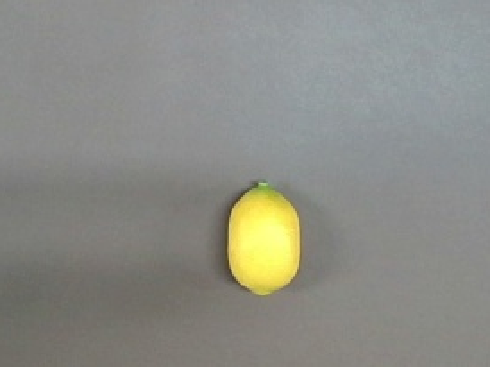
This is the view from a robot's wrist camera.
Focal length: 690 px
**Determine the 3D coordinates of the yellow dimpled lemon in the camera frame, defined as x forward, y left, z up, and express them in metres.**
(0.550, 0.008, -0.040)

